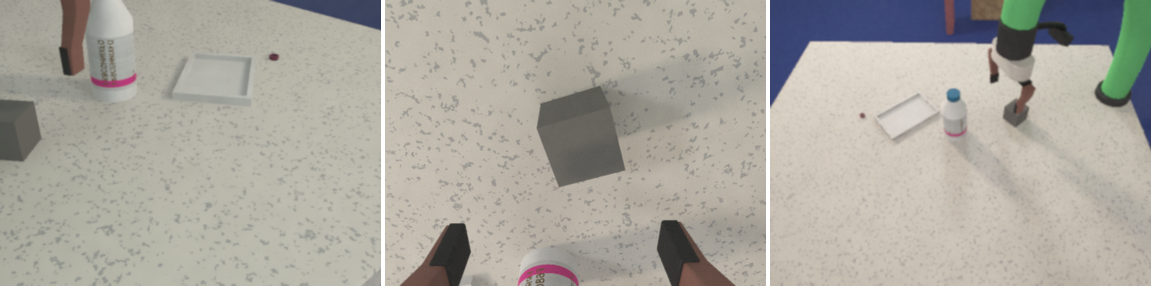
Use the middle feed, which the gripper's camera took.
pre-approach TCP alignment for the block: right: 1.0 cm, then up: 4.0 cm
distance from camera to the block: 16.8 cm
